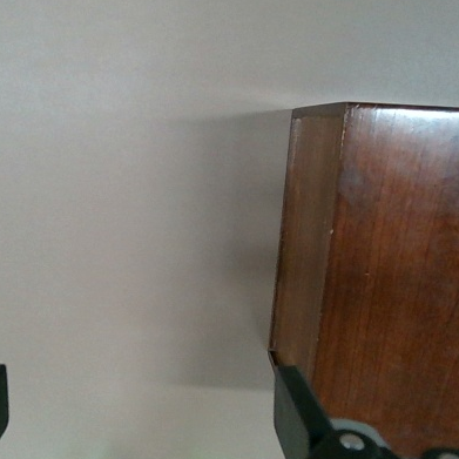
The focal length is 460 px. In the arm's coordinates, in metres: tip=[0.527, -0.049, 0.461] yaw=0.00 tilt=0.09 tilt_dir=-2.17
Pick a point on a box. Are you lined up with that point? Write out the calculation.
Box: at (424, 283)
Going straight down, the gripper lands at: (178, 207)
Gap right in the image ≈ 0.229 m
Gap up in the image ≈ -0.044 m
Image right, in the arm's axes = (cos(yaw), sin(yaw)) = (cos(0.00), sin(0.00)) = (1.000, 0.000)
Image up, in the arm's axes = (-sin(yaw), cos(yaw)) = (0.000, 1.000)
Move = gap right * image right + gap up * image up = 0.229 * (1.000, 0.000) + (-0.044) * (0.000, 1.000) = (0.229, -0.044) m
New position = tip + move = (0.527, -0.049) + (0.229, -0.044) = (0.756, -0.093) m
Length of the move = sqrt(0.229^2 + (-0.044)^2) = 0.233 m
Lined up (within 0.02 m)? 0.233 >= 0.02, so no
